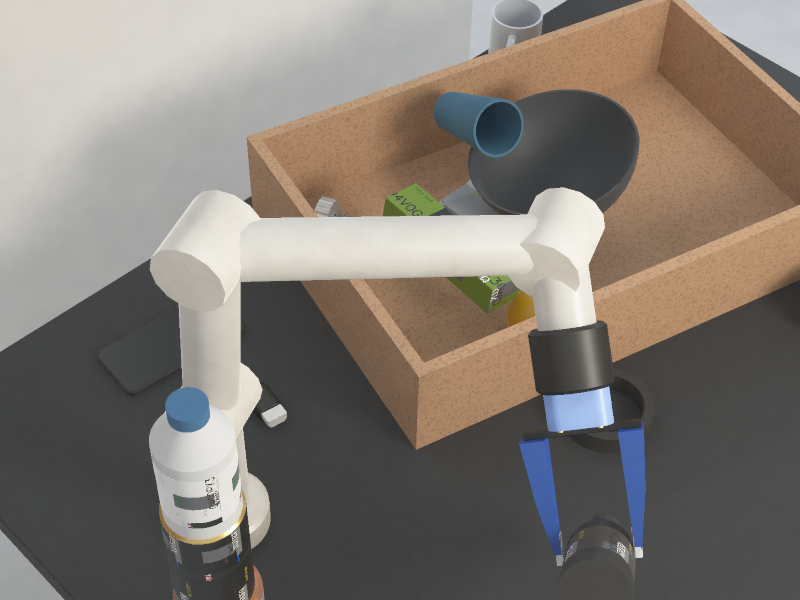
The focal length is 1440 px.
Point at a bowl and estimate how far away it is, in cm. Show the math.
Pixel: (561, 152)
Opposite edges: (469, 153), (638, 149)
Size in the image = sqrt((638 - 469)^2 + (153 - 149)^2) = 169 px
Physical size: about 19.6 cm
Depth = focal length * physical size / size in the image = 1440 * 19.6 / 169 = 167.0 cm
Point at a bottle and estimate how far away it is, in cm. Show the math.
Pixel: (196, 466)
Opposite edges: (154, 470), (237, 456)
Size in the image = sqrt((237 - 154)^2 + (470 - 456)^2) = 84 px
Physical size: about 5.9 cm
Depth = focal length * physical size / size in the image = 1440 * 5.9 / 84 = 101.1 cm
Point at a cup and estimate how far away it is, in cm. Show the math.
Pixel: (491, 124)
Opposite edges: (474, 147), (482, 96)
Size in the image = sqrt((482 - 474)^2 + (147 - 96)^2) = 52 px
Physical size: about 5.9 cm
Depth = focal length * physical size / size in the image = 1440 * 5.9 / 52 = 163.4 cm
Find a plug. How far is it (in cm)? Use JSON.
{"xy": [269, 407], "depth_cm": 151.0}
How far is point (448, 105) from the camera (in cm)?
166.3
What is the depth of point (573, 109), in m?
1.705
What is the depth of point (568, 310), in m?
1.193
